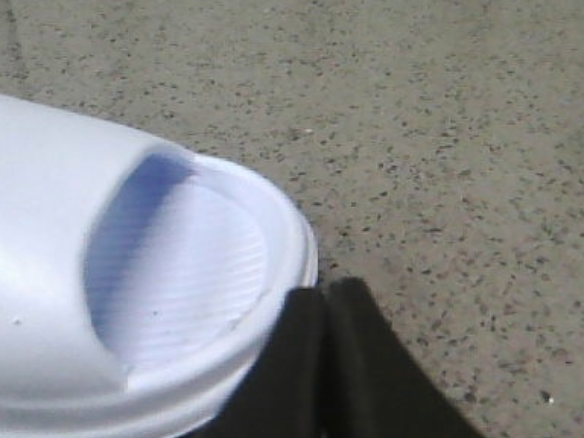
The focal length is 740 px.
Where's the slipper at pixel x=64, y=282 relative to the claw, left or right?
Left.
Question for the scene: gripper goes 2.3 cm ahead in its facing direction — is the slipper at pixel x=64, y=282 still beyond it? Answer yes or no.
Yes.
